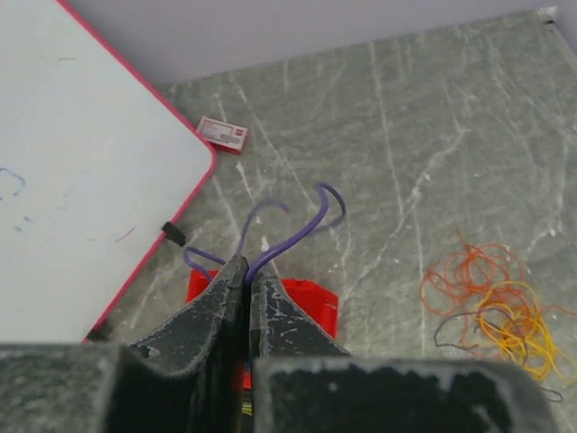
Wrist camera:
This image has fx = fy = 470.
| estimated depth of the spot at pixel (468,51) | 0.797 metres |
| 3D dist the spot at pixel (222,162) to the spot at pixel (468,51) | 0.463 metres |
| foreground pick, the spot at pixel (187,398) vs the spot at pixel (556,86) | the spot at pixel (187,398) |
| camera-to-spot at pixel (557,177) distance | 0.728 metres |
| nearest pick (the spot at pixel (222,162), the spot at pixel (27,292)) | the spot at pixel (27,292) |
